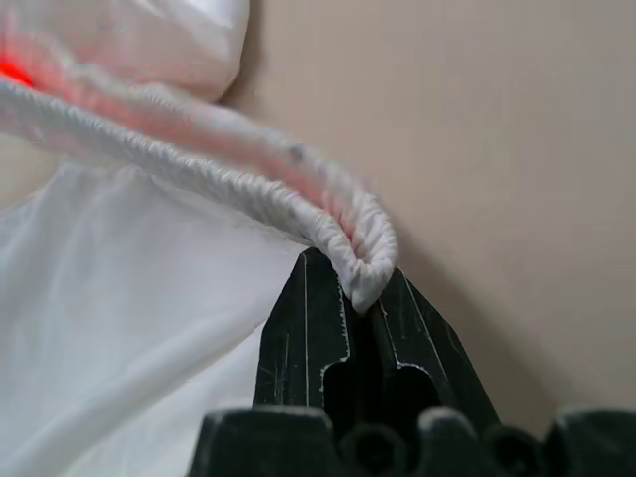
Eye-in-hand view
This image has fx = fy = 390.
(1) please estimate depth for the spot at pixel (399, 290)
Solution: 7.0 cm
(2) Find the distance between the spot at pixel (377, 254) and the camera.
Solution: 7.2 cm
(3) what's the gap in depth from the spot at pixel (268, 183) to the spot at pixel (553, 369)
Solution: 2.2 cm
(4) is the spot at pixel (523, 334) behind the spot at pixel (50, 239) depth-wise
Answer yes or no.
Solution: no
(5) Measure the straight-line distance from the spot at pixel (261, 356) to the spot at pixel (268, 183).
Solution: 3.7 cm
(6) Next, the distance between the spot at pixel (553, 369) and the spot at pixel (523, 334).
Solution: 1.1 cm
